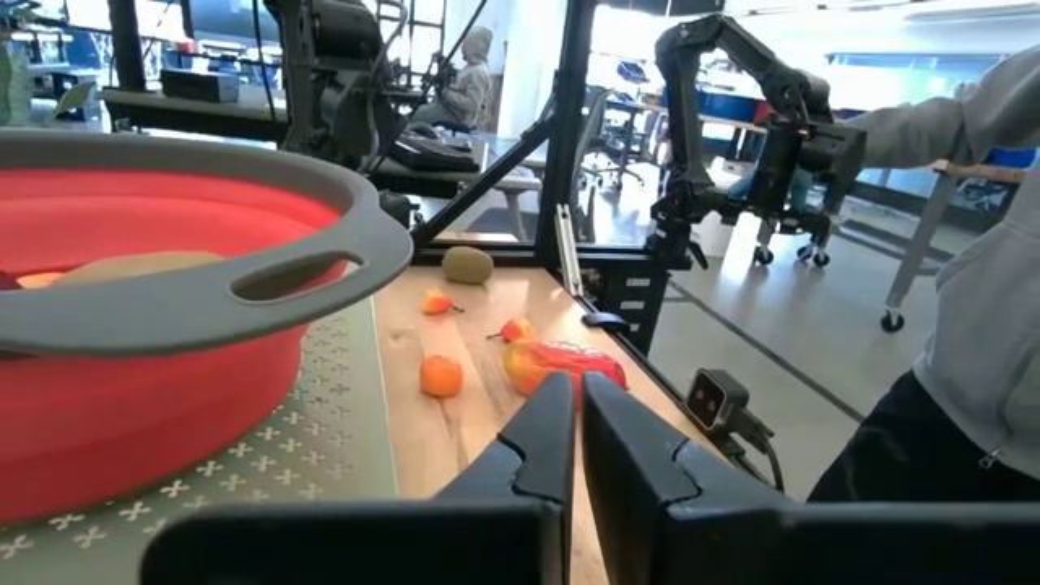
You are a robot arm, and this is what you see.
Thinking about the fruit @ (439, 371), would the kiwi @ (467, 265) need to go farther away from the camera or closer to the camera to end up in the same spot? Closer.
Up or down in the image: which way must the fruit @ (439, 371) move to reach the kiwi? Up.
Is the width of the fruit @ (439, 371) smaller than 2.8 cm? No.
